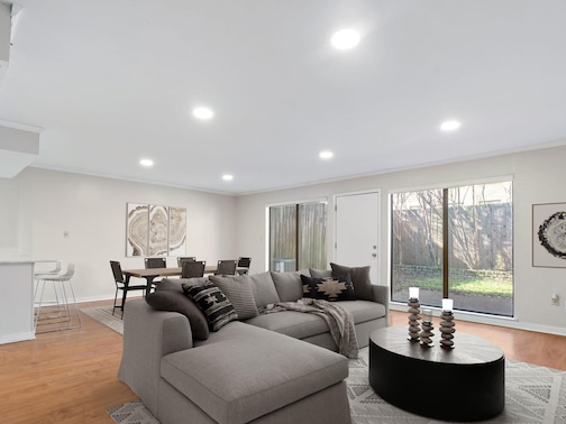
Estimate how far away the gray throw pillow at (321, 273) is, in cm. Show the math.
Edge pixels: (308, 272), (331, 274)
Real size ≈ 29.1 cm
Size in pixels = √((331 − 308)² + (274 − 272)²) = 23 px
Focal length ≈ 330 px
Distance from the camera = focal length × real size ÷ size in pixels = 330 × 29.1 ÷ 23 = 417.5 cm
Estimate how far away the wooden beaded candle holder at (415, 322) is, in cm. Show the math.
Edge pixels: (414, 297), (414, 342)
Real size ≈ 35.2 cm
Size in pixels = 342 − 297 = 45 px
Distance from the camera = focal length × real size ÷ size in pixels = 330 × 35.2 ÷ 45 = 258.1 cm
